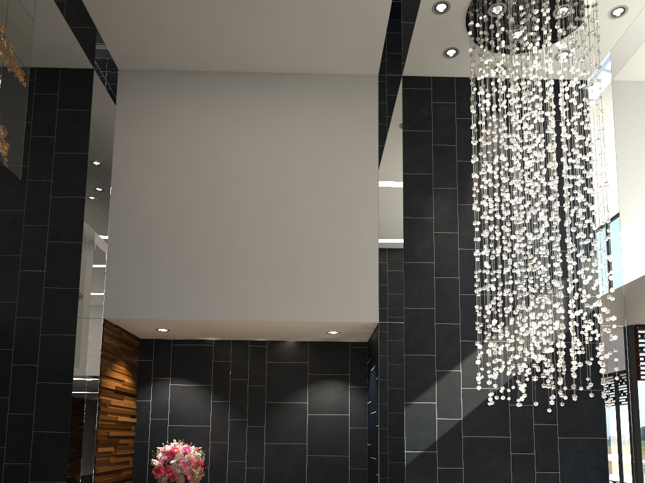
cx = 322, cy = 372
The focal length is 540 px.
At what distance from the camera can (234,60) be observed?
6.51 metres

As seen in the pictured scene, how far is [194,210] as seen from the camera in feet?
21.3

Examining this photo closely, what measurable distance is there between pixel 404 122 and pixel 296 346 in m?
3.18

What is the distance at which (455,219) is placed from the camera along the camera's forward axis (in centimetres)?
654

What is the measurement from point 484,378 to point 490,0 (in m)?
3.97

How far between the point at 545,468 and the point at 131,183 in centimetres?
590

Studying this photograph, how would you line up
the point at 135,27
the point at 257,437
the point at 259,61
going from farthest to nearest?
the point at 257,437 > the point at 259,61 > the point at 135,27

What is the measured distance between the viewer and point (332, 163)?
6598 millimetres

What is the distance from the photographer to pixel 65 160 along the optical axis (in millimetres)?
6537

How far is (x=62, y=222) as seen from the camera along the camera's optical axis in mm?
6440

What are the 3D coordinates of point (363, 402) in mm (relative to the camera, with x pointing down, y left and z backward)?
(423, -564, -7545)

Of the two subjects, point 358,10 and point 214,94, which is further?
point 214,94

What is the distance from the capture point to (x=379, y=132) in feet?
21.8

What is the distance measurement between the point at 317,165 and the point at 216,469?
4156 mm

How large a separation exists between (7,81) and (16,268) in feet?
6.85

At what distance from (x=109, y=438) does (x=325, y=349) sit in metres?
3.03

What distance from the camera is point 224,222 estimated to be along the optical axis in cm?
648

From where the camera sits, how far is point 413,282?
643 cm

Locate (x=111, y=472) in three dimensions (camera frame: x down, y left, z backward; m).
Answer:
(1.23, 2.57, -6.60)

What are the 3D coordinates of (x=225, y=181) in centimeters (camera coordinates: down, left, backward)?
(-230, 117, -654)

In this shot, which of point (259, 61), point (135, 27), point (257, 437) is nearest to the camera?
point (135, 27)

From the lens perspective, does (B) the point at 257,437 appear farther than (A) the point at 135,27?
Yes

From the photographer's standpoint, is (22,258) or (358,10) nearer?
(358,10)
